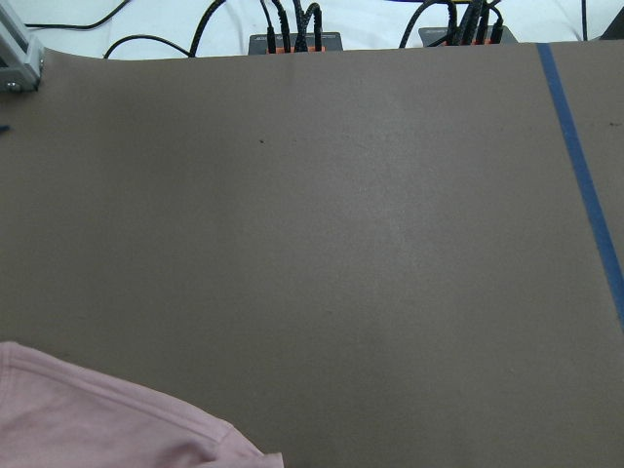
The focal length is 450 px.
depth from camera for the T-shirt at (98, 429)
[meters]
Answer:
0.238 m
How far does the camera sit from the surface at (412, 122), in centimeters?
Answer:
31.9 cm
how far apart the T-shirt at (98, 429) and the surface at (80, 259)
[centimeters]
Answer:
10.0 cm
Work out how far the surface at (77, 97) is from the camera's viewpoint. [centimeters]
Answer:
32.4 cm
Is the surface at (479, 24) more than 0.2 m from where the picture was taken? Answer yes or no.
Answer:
yes
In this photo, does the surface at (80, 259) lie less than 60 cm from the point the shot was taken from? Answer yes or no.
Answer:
yes
